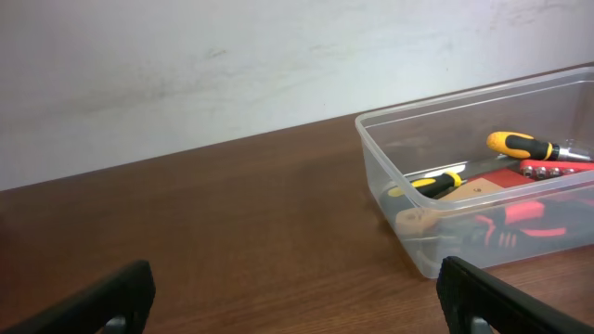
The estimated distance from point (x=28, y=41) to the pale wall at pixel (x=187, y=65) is 25.2 centimeters.
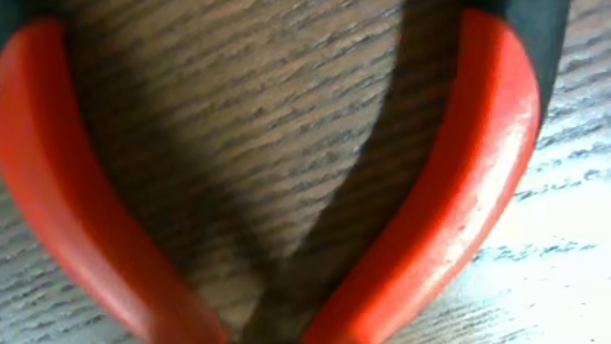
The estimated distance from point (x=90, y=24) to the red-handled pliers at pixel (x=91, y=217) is 2.8 centimeters.
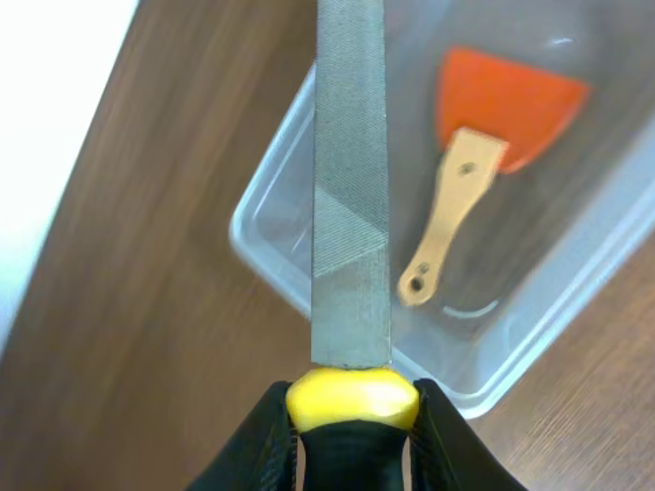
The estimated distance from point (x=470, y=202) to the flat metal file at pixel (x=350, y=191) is 22.9 centimeters.
